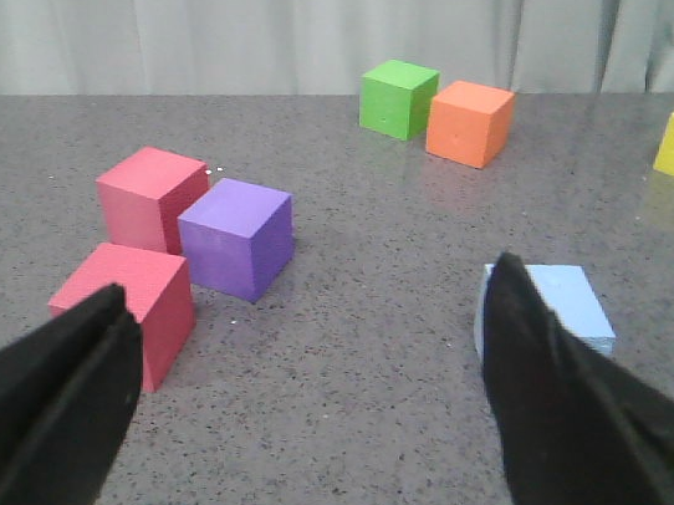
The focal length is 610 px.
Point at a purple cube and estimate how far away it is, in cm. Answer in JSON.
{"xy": [235, 236], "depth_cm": 41.6}
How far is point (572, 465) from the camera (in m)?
0.083
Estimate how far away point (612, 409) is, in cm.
7.6
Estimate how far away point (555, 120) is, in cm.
68.5
